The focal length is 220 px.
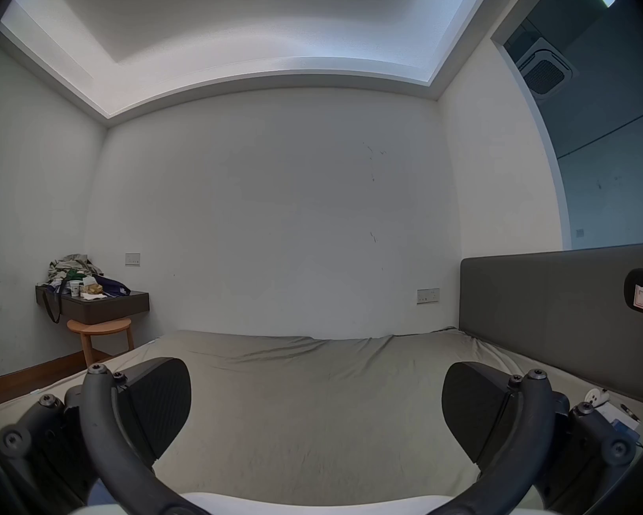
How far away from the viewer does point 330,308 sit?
1389 mm

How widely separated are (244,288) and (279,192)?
659 mm

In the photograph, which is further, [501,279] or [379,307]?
[379,307]

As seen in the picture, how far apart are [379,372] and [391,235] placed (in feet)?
2.828

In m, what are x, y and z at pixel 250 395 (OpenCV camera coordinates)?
(-0.253, 0.499, 0.686)

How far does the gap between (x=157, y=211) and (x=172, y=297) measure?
64.9cm

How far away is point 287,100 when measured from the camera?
143.6cm

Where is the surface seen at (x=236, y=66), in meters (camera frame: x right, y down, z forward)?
(-0.711, -1.595, 1.335)

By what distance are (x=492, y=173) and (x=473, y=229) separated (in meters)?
0.402

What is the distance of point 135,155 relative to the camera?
1376 millimetres

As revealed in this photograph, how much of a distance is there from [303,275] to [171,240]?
3.235ft

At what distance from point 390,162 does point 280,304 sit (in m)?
1.216

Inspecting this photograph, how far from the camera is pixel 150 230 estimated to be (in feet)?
4.489

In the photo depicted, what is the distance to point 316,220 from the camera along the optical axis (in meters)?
1.408

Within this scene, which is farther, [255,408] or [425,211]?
[425,211]

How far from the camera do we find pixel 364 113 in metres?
1.449

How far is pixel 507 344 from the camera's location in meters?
0.857

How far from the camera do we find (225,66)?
1.332m

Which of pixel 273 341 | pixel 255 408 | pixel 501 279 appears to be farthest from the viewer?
pixel 273 341

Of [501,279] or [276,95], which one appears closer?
[501,279]

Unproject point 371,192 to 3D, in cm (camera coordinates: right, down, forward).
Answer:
(33.2, -43.1, 142.5)

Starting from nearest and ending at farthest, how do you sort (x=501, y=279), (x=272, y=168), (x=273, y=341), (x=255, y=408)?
(x=255, y=408) < (x=501, y=279) < (x=273, y=341) < (x=272, y=168)

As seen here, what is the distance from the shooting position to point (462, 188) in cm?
136.6
